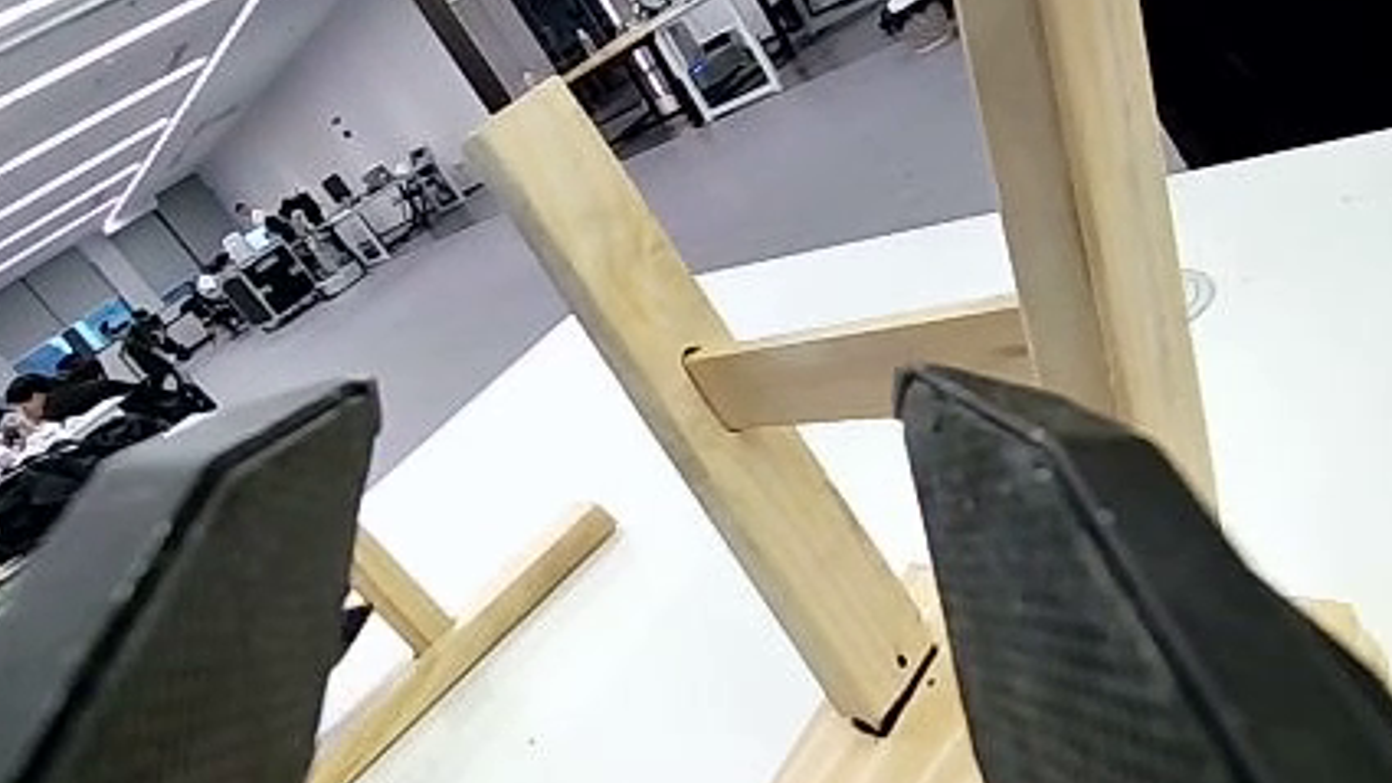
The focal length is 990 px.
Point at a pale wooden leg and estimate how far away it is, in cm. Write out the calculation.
Position in the image: (807, 555)
Edge pixels: (512, 105), (902, 699)
Apparent size = √((902 − 512)² + (699 − 105)²) = 711 px
Physical size ≈ 22.8 cm
Depth = focal length × physical size / apparent size = 990 × 22.8 / 711 = 31.7 cm
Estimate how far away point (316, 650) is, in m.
0.09
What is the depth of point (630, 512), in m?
0.58
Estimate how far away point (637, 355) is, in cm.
29.6
